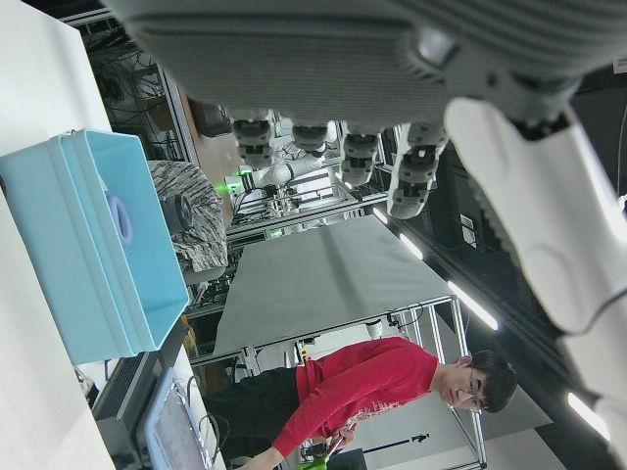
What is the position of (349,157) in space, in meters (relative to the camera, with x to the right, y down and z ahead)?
(0.015, -0.034, 0.202)

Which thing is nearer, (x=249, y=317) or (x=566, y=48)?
(x=566, y=48)

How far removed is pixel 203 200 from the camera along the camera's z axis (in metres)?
1.716

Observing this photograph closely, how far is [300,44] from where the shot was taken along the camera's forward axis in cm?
7.6

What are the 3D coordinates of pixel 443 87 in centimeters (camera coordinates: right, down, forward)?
(2.3, -2.6, 8.1)

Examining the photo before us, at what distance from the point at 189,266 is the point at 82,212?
1.079 metres

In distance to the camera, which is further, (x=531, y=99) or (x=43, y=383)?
(x=43, y=383)

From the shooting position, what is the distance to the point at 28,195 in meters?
0.595

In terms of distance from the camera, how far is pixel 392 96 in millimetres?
86

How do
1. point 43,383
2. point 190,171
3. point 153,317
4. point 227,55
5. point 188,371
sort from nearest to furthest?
1. point 227,55
2. point 43,383
3. point 153,317
4. point 188,371
5. point 190,171

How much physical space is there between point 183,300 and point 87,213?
300mm

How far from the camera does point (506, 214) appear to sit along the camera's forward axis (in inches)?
3.42

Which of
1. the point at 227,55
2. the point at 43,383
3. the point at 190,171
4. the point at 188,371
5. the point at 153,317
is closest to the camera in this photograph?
the point at 227,55

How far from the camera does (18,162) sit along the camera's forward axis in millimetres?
588

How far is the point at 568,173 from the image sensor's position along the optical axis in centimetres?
7.6

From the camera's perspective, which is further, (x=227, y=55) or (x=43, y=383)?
(x=43, y=383)

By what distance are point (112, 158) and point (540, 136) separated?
0.838m

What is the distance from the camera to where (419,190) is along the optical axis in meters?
0.220

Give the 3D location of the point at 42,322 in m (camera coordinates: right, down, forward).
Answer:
(-0.360, 0.118, 0.597)

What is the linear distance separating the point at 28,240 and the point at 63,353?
0.532 ft

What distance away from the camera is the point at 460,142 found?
8.5 cm

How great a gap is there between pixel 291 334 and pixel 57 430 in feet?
6.472
